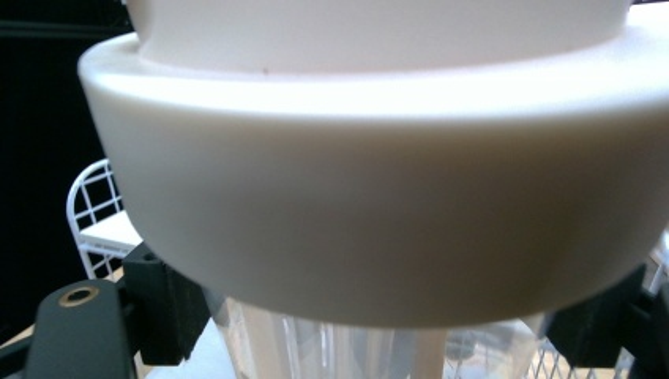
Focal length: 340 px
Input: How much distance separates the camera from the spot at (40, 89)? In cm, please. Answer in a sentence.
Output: The spot at (40, 89) is at a depth of 105.9 cm.
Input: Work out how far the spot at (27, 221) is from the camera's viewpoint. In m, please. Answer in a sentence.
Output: The distance from the camera to the spot at (27, 221) is 1.049 m.
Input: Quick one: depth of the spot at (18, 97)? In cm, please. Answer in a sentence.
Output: The distance between the lens and the spot at (18, 97) is 101.3 cm.
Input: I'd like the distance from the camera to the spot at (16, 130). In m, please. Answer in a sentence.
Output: The z-distance from the camera to the spot at (16, 130) is 1.016 m.
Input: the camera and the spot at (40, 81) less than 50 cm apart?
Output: nope
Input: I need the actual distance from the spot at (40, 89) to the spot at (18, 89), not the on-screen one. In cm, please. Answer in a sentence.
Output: The estimated distance from the spot at (18, 89) to the spot at (40, 89) is 5.5 cm.
